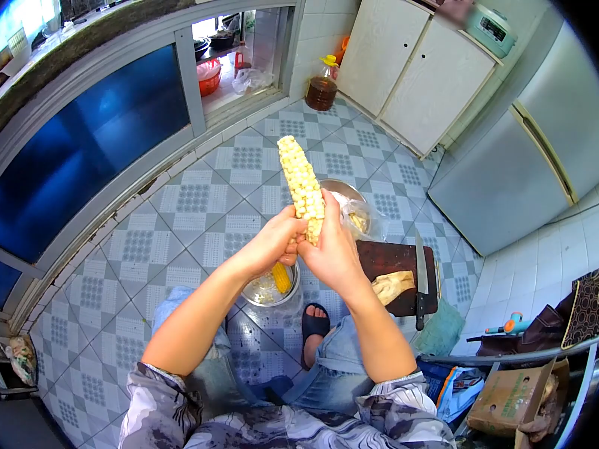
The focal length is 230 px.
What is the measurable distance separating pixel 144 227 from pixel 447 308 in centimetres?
137.5

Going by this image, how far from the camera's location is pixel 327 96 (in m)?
1.169

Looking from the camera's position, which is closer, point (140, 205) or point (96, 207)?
point (96, 207)

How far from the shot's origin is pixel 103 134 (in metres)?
0.479

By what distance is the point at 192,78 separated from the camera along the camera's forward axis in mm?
619

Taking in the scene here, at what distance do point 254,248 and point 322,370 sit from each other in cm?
28.6

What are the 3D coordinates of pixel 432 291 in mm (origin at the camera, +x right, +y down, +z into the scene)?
(490, 238, 719)

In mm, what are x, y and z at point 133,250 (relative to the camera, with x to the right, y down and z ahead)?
(-638, 99, 719)

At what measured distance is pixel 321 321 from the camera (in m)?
0.726

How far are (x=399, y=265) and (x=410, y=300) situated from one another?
0.128 meters

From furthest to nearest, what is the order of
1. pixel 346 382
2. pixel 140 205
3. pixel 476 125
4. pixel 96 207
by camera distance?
pixel 476 125 → pixel 140 205 → pixel 96 207 → pixel 346 382

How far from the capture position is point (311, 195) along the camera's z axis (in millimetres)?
326

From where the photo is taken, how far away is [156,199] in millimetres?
826

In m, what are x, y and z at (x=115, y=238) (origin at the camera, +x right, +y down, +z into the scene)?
(-0.744, 0.052, 0.718)

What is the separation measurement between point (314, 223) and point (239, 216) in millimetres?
620

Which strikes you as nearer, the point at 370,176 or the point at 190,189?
the point at 190,189

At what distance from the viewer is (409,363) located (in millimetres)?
289

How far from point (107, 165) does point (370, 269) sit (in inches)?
37.89

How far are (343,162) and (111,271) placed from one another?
1.142 metres

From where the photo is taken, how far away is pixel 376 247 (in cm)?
74.3

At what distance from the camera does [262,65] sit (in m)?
1.098

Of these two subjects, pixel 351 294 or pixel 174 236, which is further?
pixel 174 236

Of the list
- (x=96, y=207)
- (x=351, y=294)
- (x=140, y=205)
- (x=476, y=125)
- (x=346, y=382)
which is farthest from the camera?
(x=476, y=125)
